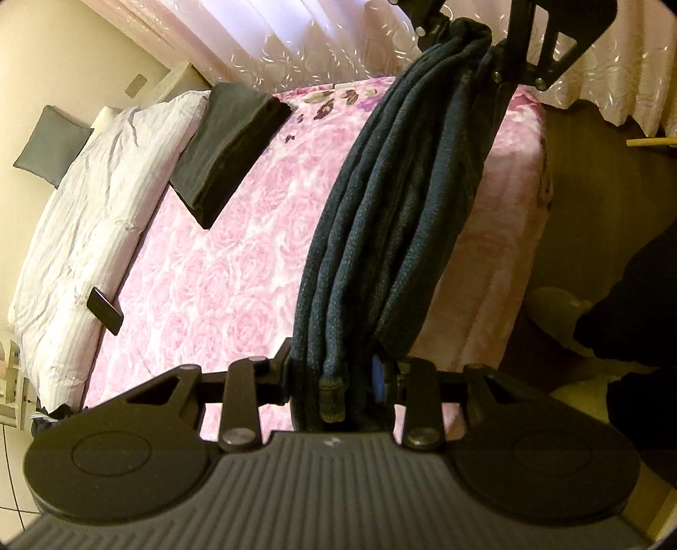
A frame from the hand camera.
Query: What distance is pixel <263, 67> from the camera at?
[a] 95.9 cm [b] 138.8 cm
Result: [b] 138.8 cm
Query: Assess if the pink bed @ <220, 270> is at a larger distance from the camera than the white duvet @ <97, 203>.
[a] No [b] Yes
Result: [a] No
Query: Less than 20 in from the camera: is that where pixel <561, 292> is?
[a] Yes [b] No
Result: [b] No
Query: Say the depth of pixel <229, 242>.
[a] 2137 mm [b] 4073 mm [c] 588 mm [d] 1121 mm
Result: [c] 588 mm
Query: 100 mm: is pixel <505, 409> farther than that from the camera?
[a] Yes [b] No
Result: [b] No
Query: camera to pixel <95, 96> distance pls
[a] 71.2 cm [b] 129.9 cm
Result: [b] 129.9 cm
